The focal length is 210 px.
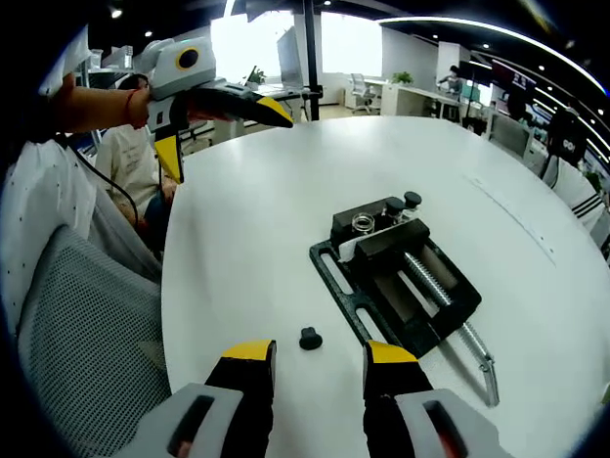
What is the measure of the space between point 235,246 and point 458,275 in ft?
0.863

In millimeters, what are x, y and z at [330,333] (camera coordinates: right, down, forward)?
(22, 89, 160)

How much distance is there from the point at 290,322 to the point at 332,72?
5393mm

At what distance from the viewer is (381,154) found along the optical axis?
41.0 cm

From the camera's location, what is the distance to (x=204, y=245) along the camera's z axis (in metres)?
0.245

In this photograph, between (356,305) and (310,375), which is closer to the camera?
(310,375)

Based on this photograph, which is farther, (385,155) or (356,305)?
(385,155)

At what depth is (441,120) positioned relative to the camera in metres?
0.763

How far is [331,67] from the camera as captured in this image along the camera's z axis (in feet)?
12.422

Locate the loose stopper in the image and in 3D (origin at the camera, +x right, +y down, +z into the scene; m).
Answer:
(310, 338), at (0.004, 0.086, 0.147)

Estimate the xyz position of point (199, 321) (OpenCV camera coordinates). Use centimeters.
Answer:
(-10.5, 8.9, 17.1)

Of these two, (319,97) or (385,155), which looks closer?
(385,155)

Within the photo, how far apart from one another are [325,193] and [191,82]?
24.4 centimetres

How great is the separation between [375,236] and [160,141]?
0.213 metres

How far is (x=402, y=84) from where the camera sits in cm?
340.9

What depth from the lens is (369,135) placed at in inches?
19.89

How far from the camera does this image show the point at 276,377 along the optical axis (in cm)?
13.4

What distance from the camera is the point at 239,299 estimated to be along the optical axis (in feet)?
0.616

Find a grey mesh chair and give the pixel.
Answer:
[81, 348]
